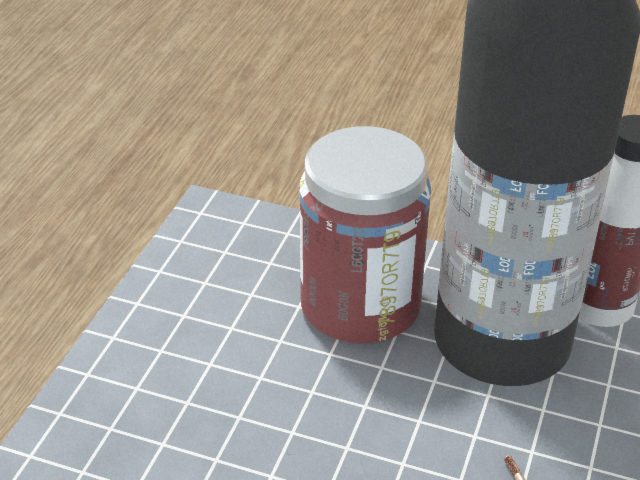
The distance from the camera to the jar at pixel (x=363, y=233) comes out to 64.8 centimetres.
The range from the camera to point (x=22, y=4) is 240.9 centimetres.
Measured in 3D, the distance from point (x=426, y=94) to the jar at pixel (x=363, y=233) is 153.6 centimetres.
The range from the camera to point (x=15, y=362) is 160.6 centimetres.
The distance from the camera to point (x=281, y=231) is 79.9 centimetres.
